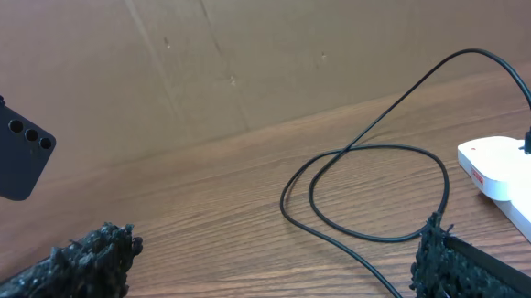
Q1. Is the white adapter at pixel (523, 179) located on the left relative to the gripper in this image?
A1. no

Q2. What's the distance to the white adapter at pixel (523, 179) from the camera position? No need to be exact.
A2. approx. 259 millimeters

